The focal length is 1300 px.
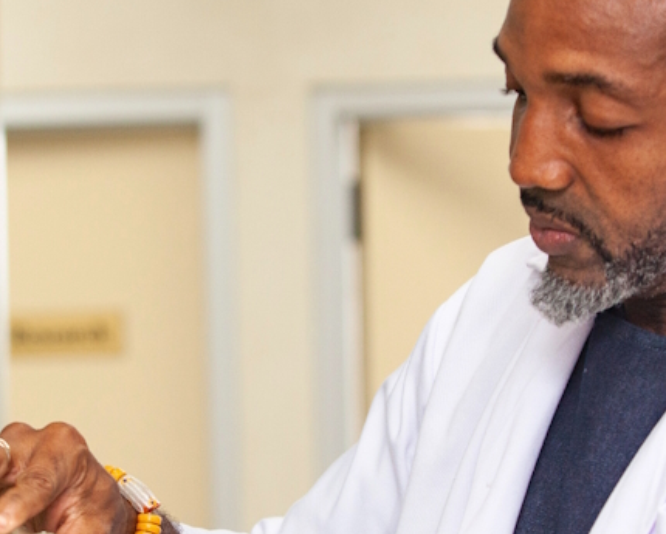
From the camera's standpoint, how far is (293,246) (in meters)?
3.40

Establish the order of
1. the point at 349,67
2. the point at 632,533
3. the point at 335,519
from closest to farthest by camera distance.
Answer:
the point at 632,533 → the point at 335,519 → the point at 349,67

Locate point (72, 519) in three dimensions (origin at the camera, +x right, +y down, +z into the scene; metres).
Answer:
(-0.22, 0.21, 1.11)

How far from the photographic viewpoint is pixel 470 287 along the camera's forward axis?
1.48 m

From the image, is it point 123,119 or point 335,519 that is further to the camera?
point 123,119

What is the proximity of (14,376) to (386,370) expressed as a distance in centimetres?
100

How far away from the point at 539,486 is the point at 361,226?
2226mm

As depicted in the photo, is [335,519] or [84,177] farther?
[84,177]

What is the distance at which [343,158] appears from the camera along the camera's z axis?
3.41 meters

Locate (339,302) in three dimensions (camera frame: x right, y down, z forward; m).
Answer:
(0.02, 0.09, 3.37)

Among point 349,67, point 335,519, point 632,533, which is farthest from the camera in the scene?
point 349,67

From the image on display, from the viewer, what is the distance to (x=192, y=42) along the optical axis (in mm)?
3460

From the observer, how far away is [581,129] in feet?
3.69

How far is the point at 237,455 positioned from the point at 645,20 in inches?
95.9

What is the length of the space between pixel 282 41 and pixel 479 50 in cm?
52

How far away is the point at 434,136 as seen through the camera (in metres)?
3.45

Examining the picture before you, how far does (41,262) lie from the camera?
3.55 metres

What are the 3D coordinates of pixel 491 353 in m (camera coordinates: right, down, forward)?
(0.17, 0.09, 1.39)

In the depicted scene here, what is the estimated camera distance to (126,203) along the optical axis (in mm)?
3541

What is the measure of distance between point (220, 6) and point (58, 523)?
8.28 ft

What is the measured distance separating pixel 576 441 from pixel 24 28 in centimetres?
264

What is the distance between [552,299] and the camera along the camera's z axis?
3.92 feet
